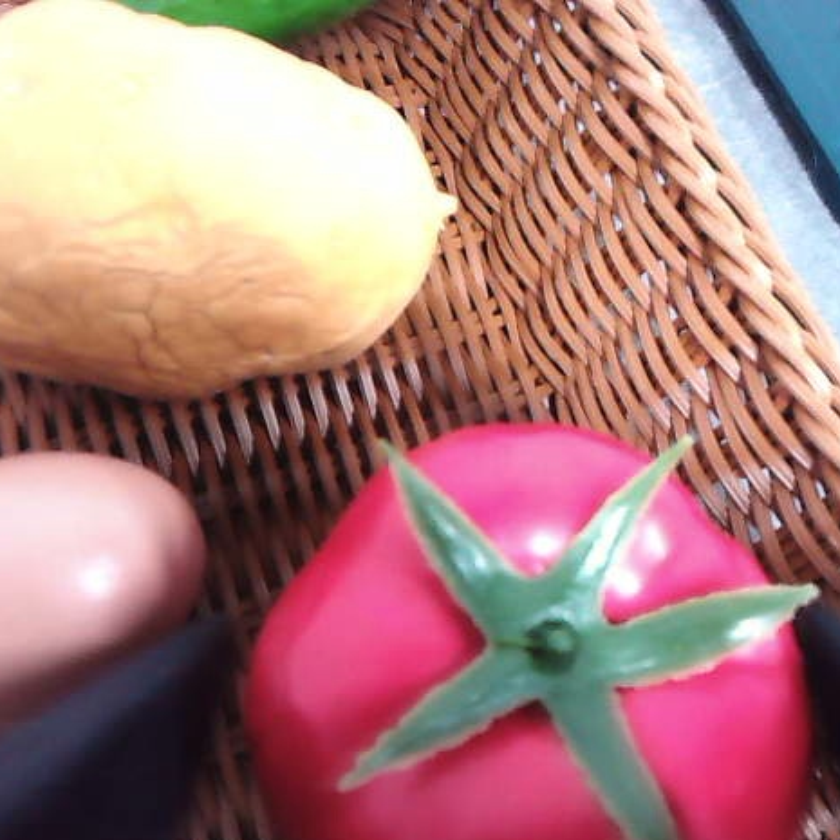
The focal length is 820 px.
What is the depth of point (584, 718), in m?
0.094
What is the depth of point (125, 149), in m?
0.126
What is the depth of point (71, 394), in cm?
17.0
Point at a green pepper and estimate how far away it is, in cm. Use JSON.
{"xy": [273, 28], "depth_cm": 17.5}
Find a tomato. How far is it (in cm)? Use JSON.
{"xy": [658, 748], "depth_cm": 9.5}
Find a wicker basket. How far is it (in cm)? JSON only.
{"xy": [615, 289], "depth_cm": 16.3}
